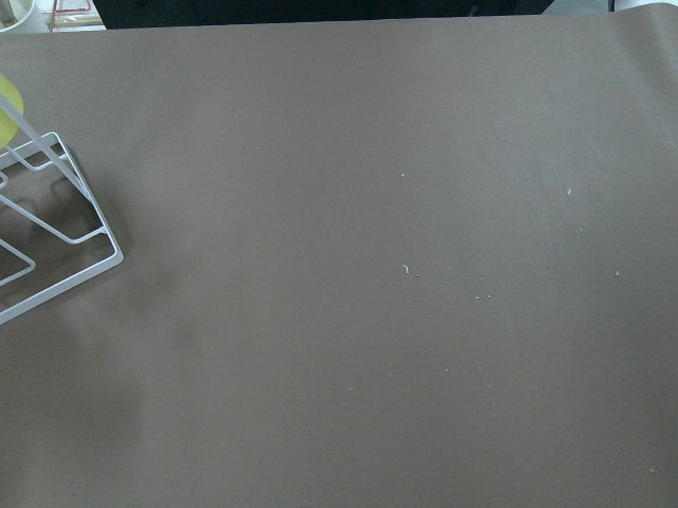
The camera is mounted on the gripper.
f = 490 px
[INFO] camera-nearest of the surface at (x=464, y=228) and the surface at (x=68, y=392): surface at (x=68, y=392)
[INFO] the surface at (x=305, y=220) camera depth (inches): 16.1
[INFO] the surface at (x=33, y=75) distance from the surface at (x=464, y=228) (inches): 16.2
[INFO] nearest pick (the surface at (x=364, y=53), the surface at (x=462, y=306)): surface at (x=462, y=306)
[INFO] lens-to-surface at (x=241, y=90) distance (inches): 17.9
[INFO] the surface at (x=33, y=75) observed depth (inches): 17.6
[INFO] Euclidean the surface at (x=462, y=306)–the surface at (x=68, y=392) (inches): 11.8
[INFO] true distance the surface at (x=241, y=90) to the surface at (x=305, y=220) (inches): 5.7
